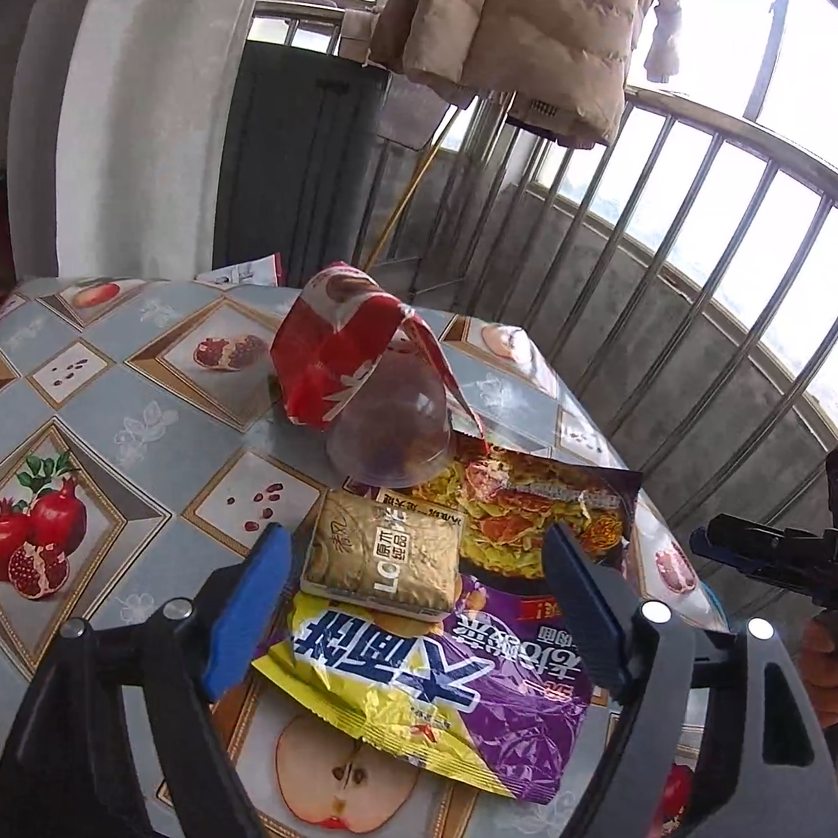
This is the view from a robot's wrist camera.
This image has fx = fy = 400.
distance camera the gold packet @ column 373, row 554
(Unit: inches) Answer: In camera coordinates, the gold packet @ column 373, row 554 has a depth of 7.3 inches.
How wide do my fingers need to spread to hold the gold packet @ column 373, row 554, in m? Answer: The physical width of the gold packet @ column 373, row 554 comes out to 0.074 meters.
